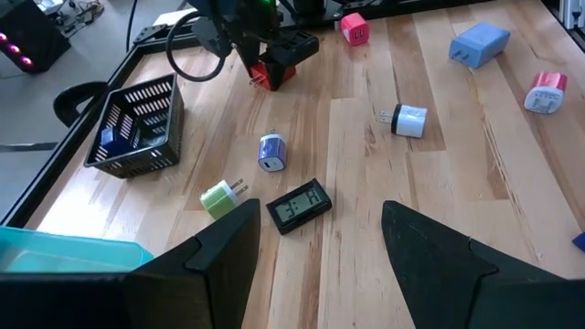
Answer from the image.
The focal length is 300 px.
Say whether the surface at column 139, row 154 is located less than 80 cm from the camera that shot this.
Yes.
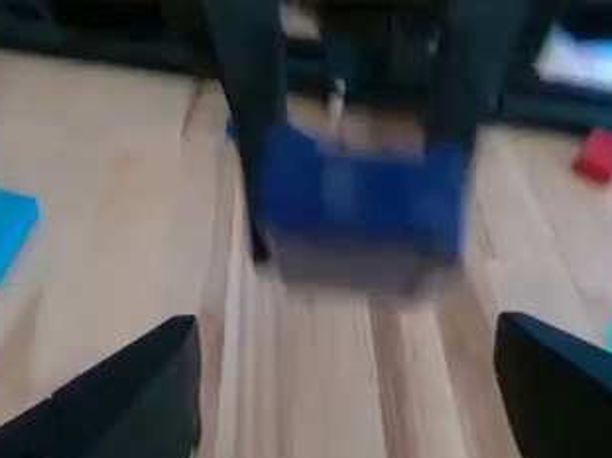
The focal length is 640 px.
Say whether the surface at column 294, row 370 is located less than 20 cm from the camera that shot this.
No.
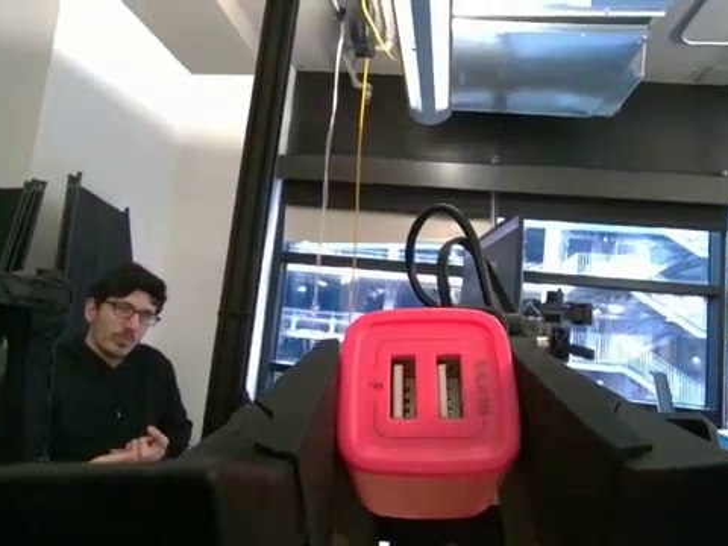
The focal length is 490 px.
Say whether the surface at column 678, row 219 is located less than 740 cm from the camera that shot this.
Yes.
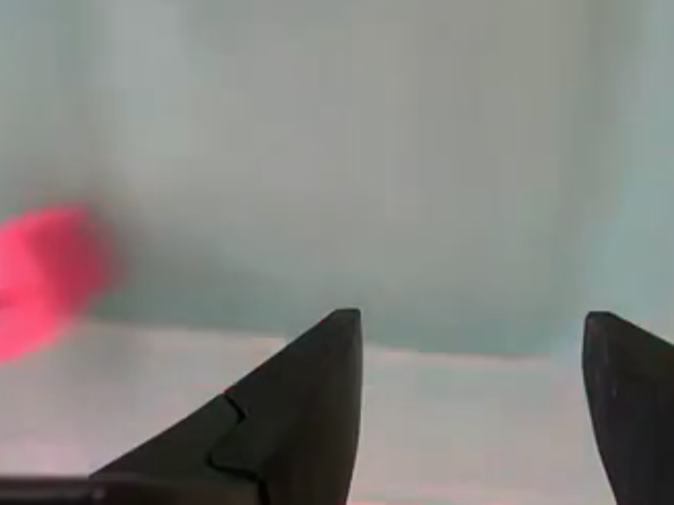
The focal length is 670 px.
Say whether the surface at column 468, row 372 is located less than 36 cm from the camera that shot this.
Yes.
